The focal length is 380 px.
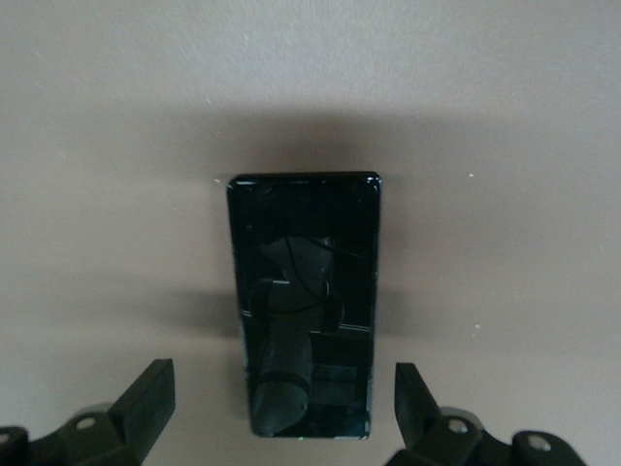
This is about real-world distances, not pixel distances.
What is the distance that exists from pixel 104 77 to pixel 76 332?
0.462ft

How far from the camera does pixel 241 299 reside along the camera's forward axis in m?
0.188

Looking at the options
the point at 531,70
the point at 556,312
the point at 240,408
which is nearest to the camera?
the point at 531,70

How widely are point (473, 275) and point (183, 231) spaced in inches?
5.99

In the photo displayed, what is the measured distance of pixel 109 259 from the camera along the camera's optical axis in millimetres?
196

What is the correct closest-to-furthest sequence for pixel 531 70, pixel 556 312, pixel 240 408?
pixel 531 70 → pixel 556 312 → pixel 240 408

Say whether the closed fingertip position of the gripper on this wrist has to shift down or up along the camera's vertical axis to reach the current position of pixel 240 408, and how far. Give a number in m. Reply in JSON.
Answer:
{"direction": "down", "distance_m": 0.048}

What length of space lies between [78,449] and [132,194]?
11.8cm

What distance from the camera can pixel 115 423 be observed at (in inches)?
4.44

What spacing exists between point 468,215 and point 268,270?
0.335 ft

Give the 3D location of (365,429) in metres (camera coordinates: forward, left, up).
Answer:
(0.214, -0.030, -0.112)

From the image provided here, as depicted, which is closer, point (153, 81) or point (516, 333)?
point (153, 81)

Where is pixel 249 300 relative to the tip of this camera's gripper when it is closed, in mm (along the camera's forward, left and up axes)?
(24, 21, 27)

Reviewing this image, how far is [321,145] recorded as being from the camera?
0.174 m

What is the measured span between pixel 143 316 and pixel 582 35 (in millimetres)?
250

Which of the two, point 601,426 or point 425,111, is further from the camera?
point 601,426

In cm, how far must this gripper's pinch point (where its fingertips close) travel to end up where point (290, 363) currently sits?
3.6

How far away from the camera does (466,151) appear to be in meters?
0.174

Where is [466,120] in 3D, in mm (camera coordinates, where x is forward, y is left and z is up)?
(169, -69, 52)

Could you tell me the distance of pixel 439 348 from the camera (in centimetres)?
21.4

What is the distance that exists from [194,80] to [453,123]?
0.385ft

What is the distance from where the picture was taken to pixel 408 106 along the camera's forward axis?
167 mm

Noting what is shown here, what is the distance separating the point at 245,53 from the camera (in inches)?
6.31

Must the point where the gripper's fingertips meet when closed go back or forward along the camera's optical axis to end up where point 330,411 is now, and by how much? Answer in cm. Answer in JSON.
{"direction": "forward", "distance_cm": 4.5}

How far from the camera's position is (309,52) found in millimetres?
160

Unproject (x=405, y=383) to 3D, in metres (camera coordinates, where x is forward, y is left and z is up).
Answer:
(0.129, -0.032, -0.051)
